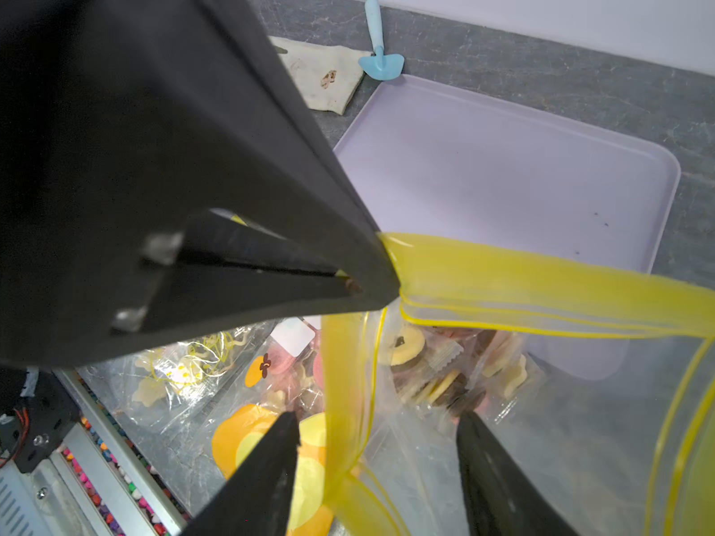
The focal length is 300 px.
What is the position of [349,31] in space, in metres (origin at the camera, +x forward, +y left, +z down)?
(0.525, 0.013, -0.394)

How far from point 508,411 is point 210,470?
0.299m

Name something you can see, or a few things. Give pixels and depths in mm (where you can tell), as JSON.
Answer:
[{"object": "cookies", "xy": [442, 385]}, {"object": "tray", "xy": [500, 185], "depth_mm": 352}]

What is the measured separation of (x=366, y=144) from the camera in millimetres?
418

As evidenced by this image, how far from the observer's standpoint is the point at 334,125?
17.63 inches

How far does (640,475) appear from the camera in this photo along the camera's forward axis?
237 millimetres

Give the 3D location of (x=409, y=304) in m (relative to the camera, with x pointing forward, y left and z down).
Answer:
(0.095, -0.017, 0.011)

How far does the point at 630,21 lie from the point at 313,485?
0.604m

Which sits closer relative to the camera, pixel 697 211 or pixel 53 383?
pixel 697 211

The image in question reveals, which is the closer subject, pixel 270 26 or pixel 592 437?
pixel 592 437

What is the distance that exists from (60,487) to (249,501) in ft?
1.485

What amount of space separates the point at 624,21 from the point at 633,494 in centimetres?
49.5

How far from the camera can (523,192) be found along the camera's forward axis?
342 millimetres

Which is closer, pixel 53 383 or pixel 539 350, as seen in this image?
pixel 539 350

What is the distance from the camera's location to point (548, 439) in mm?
260

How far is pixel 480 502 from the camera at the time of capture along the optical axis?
0.071 m

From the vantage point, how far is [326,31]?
1.770ft

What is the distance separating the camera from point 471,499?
77 mm
